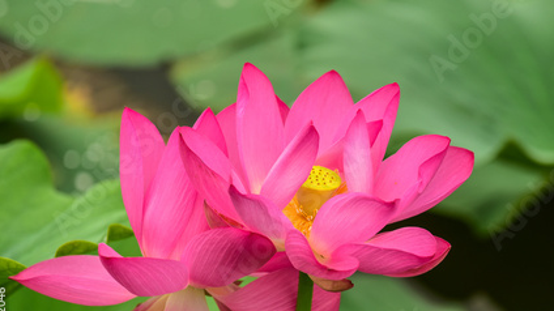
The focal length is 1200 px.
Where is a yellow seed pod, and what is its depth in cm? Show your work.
Pixel: (318, 188)
Opposite edges: (303, 211), (332, 170)
Apparent span = √((332 − 303)² + (211 − 170)²) = 50 px
Physical span ≈ 2.9 cm
Distance from the camera = focal length × physical span / apparent span = 1200 × 2.9 / 50 = 69.6 cm
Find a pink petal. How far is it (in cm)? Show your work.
Pixel: (137, 162)
Opposite edges: (137, 238), (139, 114)
Apparent span = √((139 − 137)² + (238 − 114)²) = 124 px
Physical span ≈ 7.2 cm
Distance from the camera = focal length × physical span / apparent span = 1200 × 7.2 / 124 = 69.7 cm
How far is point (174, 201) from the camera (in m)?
0.674
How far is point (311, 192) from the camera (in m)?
0.707
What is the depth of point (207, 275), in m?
0.660
